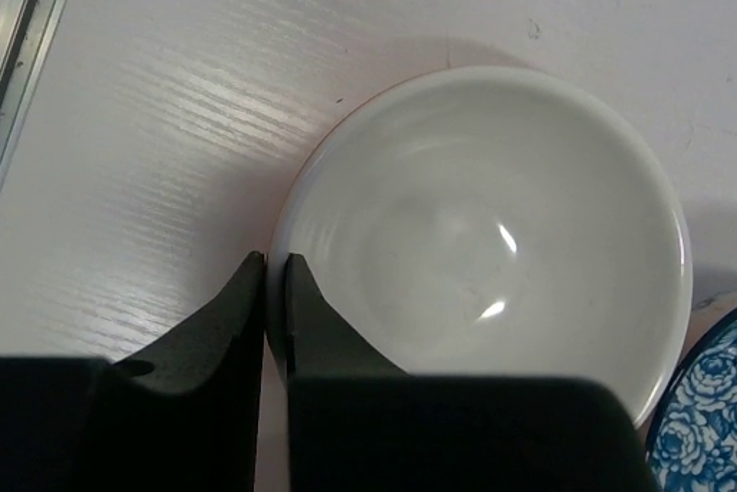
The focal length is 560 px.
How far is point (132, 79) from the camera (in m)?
0.190
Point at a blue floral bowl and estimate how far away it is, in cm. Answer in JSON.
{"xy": [704, 435], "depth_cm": 20.4}
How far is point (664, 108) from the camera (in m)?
0.209
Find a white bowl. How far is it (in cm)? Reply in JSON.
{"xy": [483, 220], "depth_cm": 19.1}
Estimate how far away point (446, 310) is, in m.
0.194
